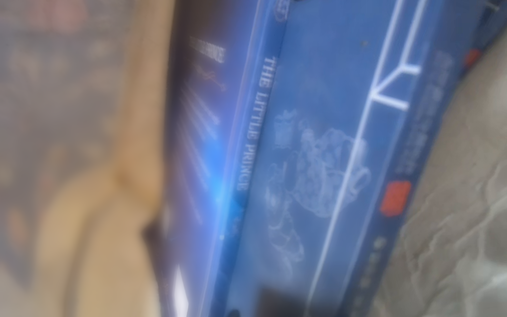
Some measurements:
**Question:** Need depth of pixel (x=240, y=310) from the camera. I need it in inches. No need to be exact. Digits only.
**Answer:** 4

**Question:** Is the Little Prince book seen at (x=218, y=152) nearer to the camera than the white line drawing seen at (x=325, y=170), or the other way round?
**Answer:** white line drawing

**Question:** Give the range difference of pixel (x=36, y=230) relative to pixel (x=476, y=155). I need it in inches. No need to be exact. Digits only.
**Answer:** 5

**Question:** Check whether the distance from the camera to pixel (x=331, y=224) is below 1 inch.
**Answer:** No.

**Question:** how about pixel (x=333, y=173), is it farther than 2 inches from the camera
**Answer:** Yes.

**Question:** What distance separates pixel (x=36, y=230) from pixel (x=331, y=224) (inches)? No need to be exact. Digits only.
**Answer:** 9

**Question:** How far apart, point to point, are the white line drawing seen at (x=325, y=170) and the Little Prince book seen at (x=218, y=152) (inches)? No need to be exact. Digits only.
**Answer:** 2

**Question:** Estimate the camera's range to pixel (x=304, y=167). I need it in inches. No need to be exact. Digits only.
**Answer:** 3

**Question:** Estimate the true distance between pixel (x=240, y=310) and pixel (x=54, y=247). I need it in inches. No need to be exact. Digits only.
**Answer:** 8

